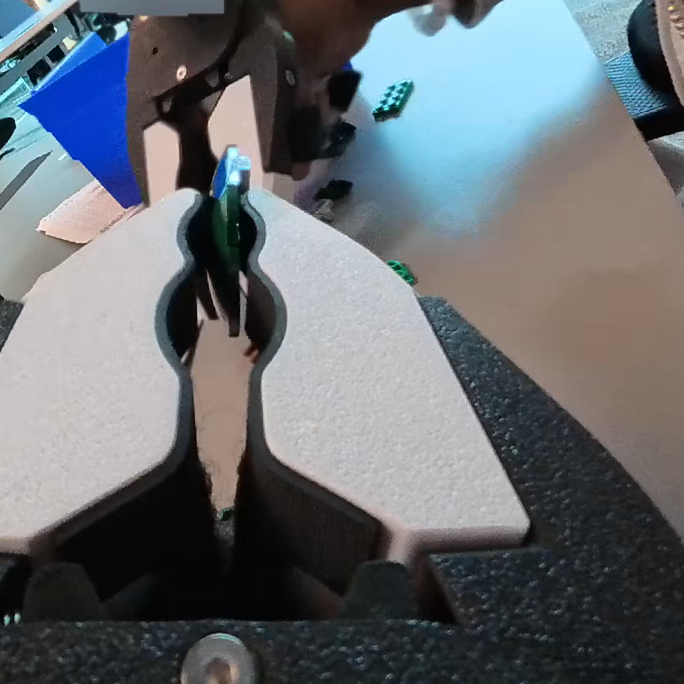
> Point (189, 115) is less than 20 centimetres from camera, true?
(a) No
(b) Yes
(a) No
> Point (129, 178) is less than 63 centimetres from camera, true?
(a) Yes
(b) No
(a) Yes
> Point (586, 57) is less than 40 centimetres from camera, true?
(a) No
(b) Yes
(b) Yes
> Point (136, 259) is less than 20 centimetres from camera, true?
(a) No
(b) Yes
(b) Yes
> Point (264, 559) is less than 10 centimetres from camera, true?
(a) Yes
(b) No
(b) No
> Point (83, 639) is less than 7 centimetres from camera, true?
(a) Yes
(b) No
(a) Yes
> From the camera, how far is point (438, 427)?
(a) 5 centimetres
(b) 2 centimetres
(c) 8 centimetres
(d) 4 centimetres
(c) 8 centimetres
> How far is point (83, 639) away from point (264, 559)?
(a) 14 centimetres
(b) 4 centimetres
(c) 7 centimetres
(a) 14 centimetres
